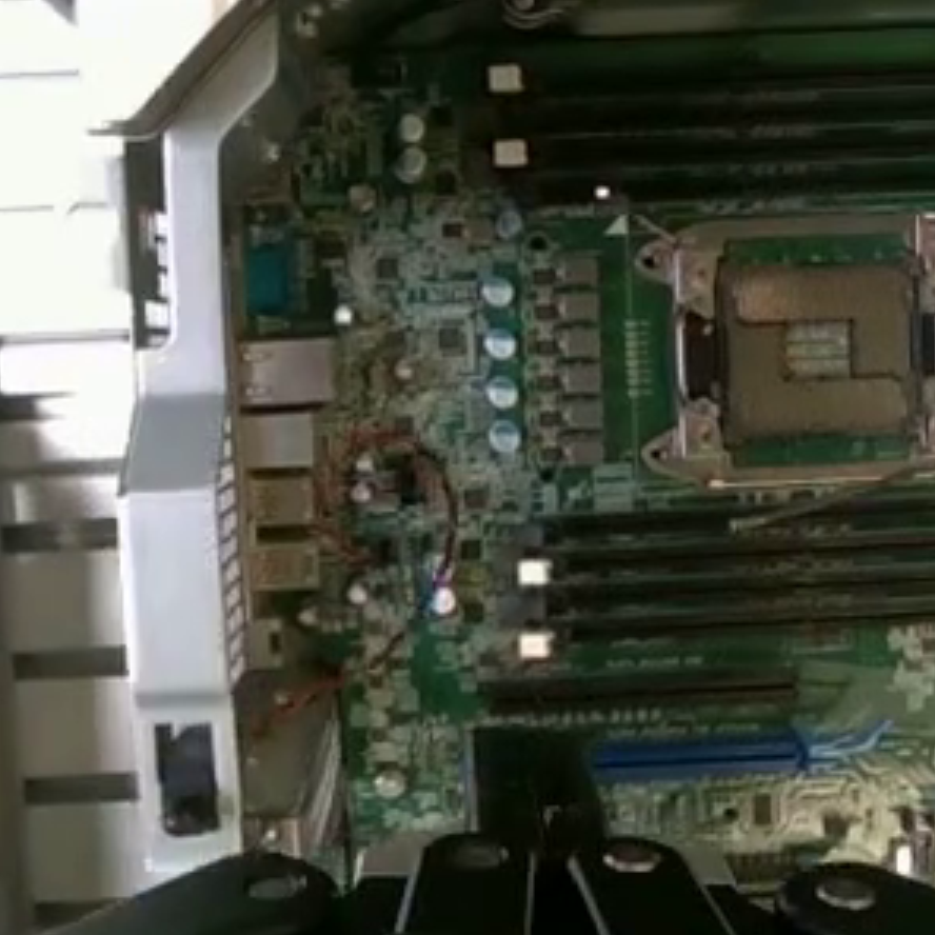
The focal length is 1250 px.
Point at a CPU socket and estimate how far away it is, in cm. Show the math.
Location: (816, 320)
Endpoints: (800, 216), (810, 481)
Apparent size = sqrt((810 - 800)^2 + (481 - 216)^2) = 265 px
True size: about 7.6 cm
Distance from the camera = focal length * true size / apparent size = 1250 * 7.6 / 265 = 35.8 cm
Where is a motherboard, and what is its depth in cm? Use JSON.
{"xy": [753, 409], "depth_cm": 35.5}
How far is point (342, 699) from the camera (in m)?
0.362
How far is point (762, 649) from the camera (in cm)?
36.0
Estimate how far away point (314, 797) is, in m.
0.286
